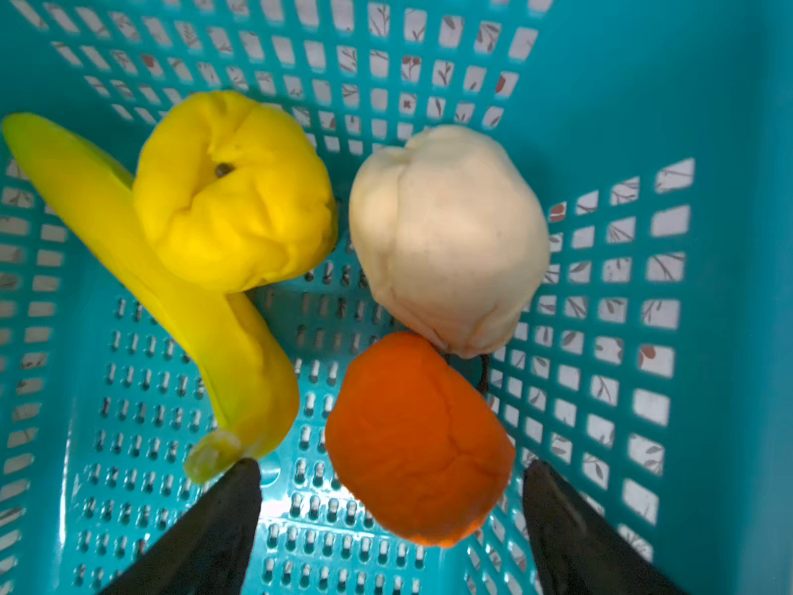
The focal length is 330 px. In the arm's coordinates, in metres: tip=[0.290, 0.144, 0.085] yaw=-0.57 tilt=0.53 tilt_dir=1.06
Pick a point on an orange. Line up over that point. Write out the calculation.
Orange: at (421, 451)
Spot straight below the gripper: (389, 474)
Gap right in the picture: about 0.010 m
Gap up in the picture: about 0.007 m
Picture right, in the arm's axes = (cos(yaw), sin(yaw)) = (cos(-0.57), sin(-0.57)) = (0.842, -0.540)
Picture up, in the arm's axes = (-sin(yaw), cos(yaw)) = (0.540, 0.842)
Move = gap right * picture right + gap up * picture up = 0.010 * (0.842, -0.540) + 0.007 * (0.540, 0.842) = (0.012, 0.000) m
Target = tip + move = (0.290, 0.144) + (0.012, 0.000) = (0.302, 0.144) m
Length of the move = sqrt(0.012^2 + 0.000^2) = 0.012 m
Already lined up (within 0.02 m)? 0.012 < 0.02, so yes
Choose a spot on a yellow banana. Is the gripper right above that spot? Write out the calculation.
Yellow banana: at (216, 325)
Spot straight below the gripper: (389, 474)
Gap right in the picture: about -0.069 m
Gap up in the picture: about 0.040 m
Picture right, in the arm's axes = (cos(yaw), sin(yaw)) = (cos(-0.57), sin(-0.57)) = (0.842, -0.540)
Picture up, in the arm's axes = (-sin(yaw), cos(yaw)) = (0.540, 0.842)
Move = gap right * picture right + gap up * picture up = -0.069 * (0.842, -0.540) + 0.040 * (0.540, 0.842) = (-0.036, 0.071) m
Target = tip + move = (0.290, 0.144) + (-0.036, 0.071) = (0.254, 0.215) m
Length of the move = sqrt((-0.036)^2 + 0.071^2) = 0.080 m
Lined up (within 0.02 m)? 0.080 >= 0.02, so no
